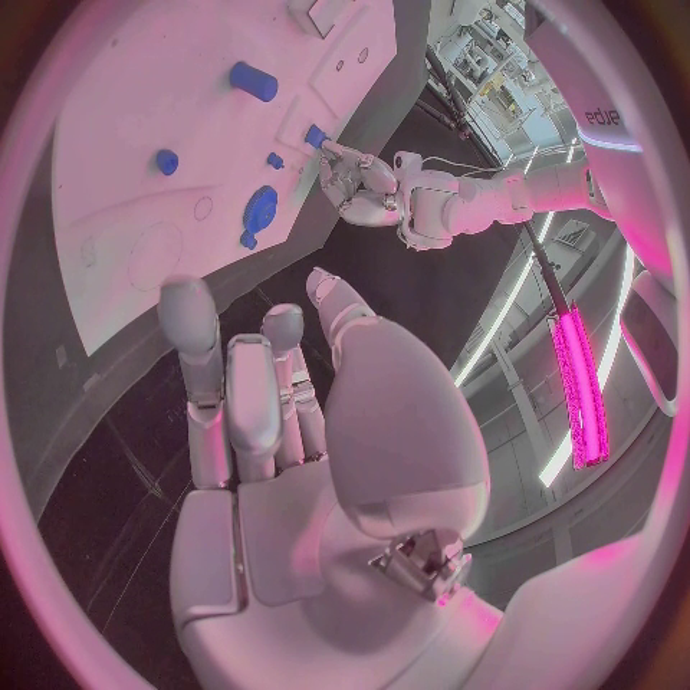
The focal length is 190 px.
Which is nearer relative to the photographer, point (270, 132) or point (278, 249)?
point (270, 132)

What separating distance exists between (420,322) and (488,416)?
2.018 m

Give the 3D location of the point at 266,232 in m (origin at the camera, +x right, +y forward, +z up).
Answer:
(-0.129, 0.314, 0.162)

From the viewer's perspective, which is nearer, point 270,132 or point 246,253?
point 270,132

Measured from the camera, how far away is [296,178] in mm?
278

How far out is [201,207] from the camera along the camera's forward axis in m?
0.150

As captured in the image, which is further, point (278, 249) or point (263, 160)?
point (278, 249)

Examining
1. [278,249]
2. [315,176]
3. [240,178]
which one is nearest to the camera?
[240,178]

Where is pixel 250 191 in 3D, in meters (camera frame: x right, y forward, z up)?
(-0.113, 0.206, 0.158)

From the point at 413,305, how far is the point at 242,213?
1003mm

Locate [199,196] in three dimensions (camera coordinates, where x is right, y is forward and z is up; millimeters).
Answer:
(-135, 138, 115)

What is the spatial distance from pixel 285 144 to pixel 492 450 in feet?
9.843

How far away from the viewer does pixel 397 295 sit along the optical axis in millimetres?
1022

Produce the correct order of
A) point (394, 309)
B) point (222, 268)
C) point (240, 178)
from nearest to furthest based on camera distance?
point (240, 178)
point (222, 268)
point (394, 309)

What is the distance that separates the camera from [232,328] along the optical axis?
2.281 ft

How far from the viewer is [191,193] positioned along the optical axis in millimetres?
128

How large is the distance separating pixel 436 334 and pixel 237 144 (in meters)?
1.221

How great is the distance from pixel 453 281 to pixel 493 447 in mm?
2116

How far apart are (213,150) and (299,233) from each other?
37.0cm

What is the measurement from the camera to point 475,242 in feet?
3.232

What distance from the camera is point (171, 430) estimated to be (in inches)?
19.72

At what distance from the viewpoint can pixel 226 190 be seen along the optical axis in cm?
16.7

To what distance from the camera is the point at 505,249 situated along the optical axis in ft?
3.379
